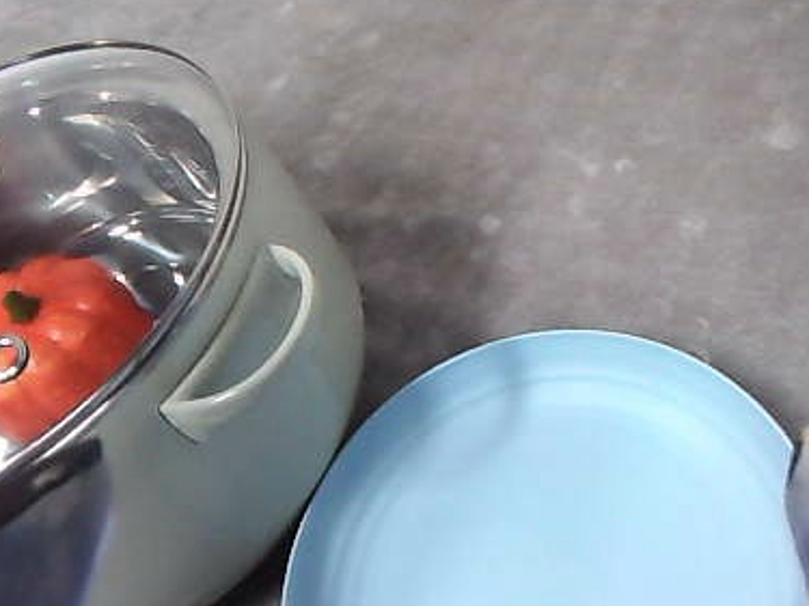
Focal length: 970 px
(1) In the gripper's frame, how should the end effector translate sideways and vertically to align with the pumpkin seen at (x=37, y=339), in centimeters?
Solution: Left by 16.3 cm / down by 9.0 cm.
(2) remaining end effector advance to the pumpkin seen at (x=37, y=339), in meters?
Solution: ~0.235 m.
